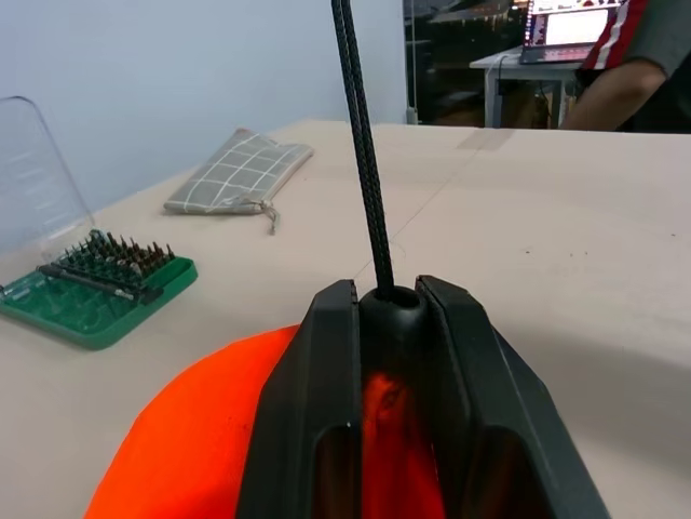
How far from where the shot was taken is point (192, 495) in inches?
3.19

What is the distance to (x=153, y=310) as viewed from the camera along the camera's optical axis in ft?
1.110

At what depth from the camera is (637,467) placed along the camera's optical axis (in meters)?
0.186

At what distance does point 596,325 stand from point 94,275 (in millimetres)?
387

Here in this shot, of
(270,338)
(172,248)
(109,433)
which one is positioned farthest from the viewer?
(172,248)

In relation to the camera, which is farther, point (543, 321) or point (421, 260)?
point (421, 260)

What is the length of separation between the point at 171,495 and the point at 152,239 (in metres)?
0.417

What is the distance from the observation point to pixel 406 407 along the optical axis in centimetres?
8.2

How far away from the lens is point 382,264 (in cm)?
9.3

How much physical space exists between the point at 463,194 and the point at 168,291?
0.304m

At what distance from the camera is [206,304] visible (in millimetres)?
340

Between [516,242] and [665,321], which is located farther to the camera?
[516,242]

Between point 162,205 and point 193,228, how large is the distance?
98 millimetres

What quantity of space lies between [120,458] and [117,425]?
180 mm

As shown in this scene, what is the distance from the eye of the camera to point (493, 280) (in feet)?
1.038

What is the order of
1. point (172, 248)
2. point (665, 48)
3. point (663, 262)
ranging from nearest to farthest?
1. point (663, 262)
2. point (172, 248)
3. point (665, 48)

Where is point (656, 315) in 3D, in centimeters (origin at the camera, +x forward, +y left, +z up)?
(26.6, -19.6, -3.4)

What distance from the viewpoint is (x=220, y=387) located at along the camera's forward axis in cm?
9.8

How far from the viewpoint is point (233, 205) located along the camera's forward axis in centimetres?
48.5

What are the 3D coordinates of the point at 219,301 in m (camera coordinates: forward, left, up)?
(0.342, 0.100, -0.032)

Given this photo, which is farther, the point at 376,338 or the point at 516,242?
the point at 516,242

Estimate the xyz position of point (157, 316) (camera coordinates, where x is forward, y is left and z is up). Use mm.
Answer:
(335, 147, -43)

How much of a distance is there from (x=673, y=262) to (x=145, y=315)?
39.7 centimetres
